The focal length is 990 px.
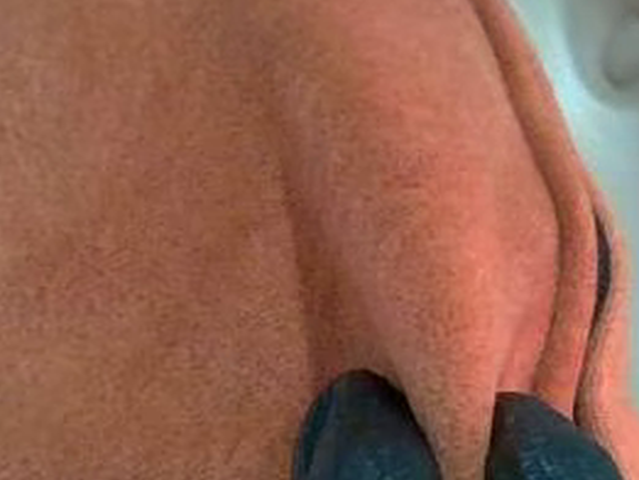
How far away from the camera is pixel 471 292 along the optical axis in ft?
0.284

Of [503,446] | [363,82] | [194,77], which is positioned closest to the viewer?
[503,446]

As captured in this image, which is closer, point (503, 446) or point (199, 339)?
point (503, 446)

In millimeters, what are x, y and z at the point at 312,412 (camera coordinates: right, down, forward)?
(-1, 16, 89)

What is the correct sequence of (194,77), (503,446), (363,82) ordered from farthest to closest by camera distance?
1. (194,77)
2. (363,82)
3. (503,446)

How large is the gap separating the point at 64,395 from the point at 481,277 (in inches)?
2.20

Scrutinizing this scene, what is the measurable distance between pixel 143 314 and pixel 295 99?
31 mm

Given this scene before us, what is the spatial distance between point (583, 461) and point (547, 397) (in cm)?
2.1

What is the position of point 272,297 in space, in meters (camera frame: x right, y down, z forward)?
(-0.005, 0.007, 0.109)

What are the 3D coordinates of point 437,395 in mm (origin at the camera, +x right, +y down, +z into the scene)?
(9, 13, 80)

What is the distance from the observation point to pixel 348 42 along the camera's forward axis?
109 millimetres

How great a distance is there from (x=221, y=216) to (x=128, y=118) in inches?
0.83

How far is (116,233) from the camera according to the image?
0.406 ft

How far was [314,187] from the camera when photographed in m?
0.105

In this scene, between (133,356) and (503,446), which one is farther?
(133,356)

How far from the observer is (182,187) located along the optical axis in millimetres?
121

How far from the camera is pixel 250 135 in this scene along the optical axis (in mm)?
117

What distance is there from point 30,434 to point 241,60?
51 millimetres

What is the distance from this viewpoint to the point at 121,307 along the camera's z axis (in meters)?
0.120

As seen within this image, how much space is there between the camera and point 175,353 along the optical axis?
0.373 ft

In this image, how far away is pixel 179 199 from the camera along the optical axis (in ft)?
0.396

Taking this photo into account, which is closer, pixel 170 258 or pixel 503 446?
pixel 503 446
